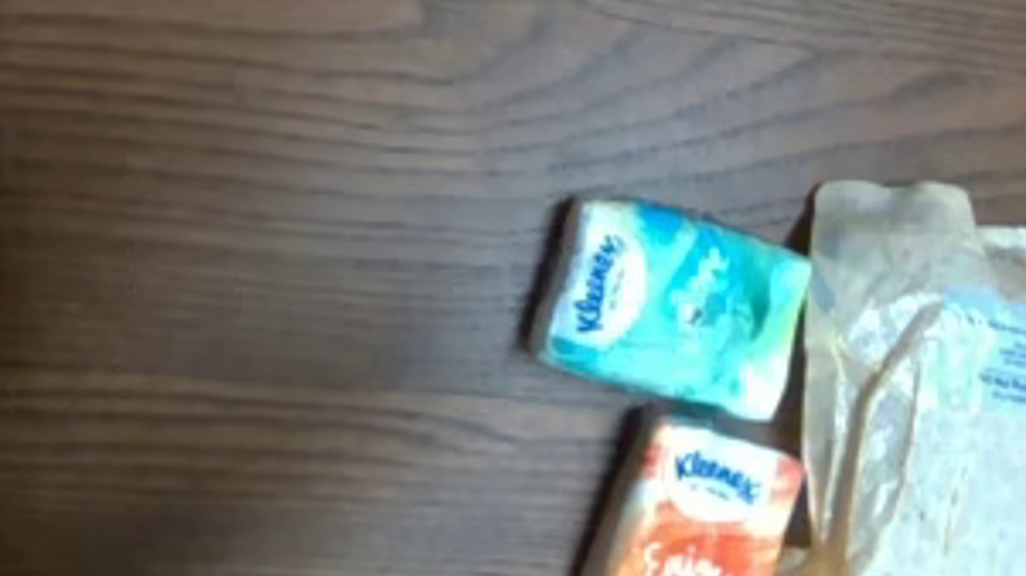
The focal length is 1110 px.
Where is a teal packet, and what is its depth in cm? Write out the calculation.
Pixel: (673, 301)
Endpoints: (552, 273), (793, 336)
Size in the image = sqrt((793 - 552)**2 + (336 - 273)**2) = 249 px
True size ~ 7.5 cm
Distance from the camera = focal length * true size / size in the image = 1110 * 7.5 / 249 = 33.4 cm
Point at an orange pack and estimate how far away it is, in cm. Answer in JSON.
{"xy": [686, 550], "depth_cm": 33.2}
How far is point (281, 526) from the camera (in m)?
0.333
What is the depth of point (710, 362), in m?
0.330
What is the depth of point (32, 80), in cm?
31.8
